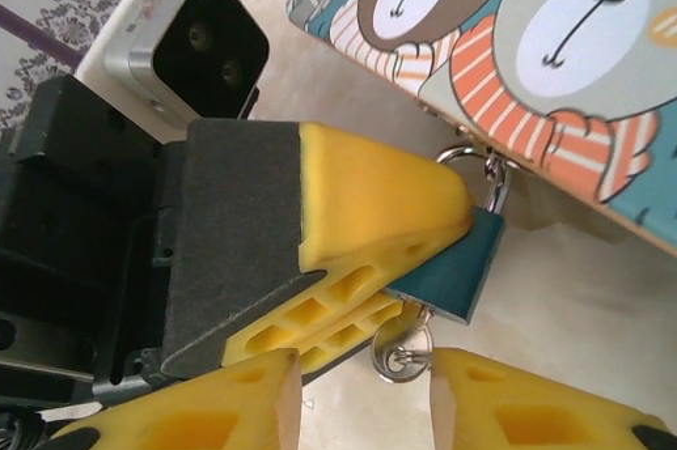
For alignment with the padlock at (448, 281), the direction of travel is right.
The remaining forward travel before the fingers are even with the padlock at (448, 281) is 2.2 centimeters.
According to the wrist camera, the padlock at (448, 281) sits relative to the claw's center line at 0.4 centimeters up.
